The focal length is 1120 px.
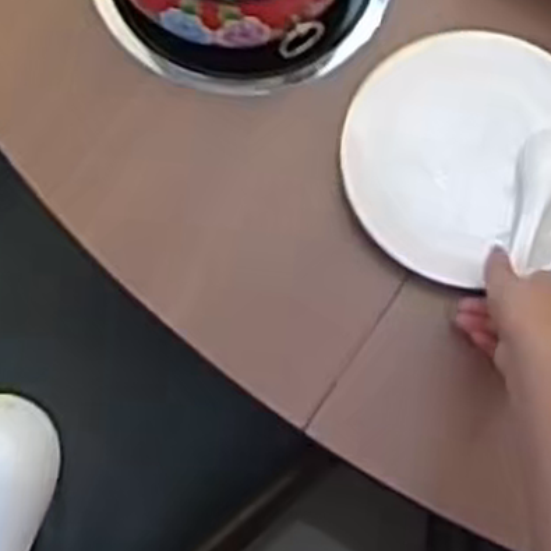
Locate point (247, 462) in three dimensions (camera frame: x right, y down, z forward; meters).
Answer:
(-0.025, 0.172, 1.041)

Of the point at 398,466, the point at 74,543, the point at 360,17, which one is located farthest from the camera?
the point at 74,543

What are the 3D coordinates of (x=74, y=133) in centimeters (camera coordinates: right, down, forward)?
(-14.0, -10.0, 80.1)

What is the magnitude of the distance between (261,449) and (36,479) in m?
0.609

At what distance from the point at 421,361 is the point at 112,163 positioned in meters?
0.257

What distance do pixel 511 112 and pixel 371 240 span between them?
0.434ft

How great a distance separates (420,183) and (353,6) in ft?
0.523

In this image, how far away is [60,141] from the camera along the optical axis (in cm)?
79.9

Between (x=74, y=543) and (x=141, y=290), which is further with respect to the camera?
(x=74, y=543)

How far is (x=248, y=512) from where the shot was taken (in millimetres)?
1059

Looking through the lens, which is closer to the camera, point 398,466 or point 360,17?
point 398,466

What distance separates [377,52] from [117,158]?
0.645 feet

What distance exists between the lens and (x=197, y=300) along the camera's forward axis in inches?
29.99

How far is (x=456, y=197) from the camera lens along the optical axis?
757 millimetres

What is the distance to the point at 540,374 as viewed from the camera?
0.577 m

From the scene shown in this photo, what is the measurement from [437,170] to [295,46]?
0.130 meters

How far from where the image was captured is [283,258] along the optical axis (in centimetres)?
76.0

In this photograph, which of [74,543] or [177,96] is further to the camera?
[74,543]

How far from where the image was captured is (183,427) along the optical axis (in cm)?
104.5

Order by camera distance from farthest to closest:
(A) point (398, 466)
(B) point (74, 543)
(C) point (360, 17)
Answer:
(B) point (74, 543), (C) point (360, 17), (A) point (398, 466)

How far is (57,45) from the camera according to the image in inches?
31.79

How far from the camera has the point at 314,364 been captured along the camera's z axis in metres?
0.742

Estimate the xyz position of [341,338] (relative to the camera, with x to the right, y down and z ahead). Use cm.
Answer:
(4.4, 4.2, 74.7)
